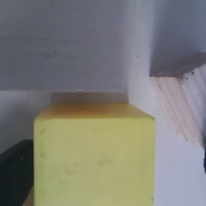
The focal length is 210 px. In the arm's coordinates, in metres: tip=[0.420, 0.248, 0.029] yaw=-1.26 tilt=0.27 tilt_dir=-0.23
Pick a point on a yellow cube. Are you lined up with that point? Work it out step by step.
Yellow cube: at (93, 157)
Going straight down, the gripper lands at: (121, 154)
Offset right in the picture ≈ -0.016 m
Offset up in the picture ≈ 0.004 m
Picture right, in the arm's axes = (cos(yaw), sin(yaw)) = (cos(-1.26), sin(-1.26)) = (0.306, -0.952)
Picture up, in the arm's axes = (-sin(yaw), cos(yaw)) = (0.952, 0.306)
Move = offset right × picture right + offset up × picture up = -0.016 × (0.306, -0.952) + 0.004 × (0.952, 0.306) = (-0.001, 0.016) m
Goal = tip + move = (0.420, 0.248) + (-0.001, 0.016) = (0.419, 0.264) m
Distance to move = √((-0.001)² + 0.016²) = 0.016 m
Lined up (within 0.02 m)? 0.016 < 0.02, so yes
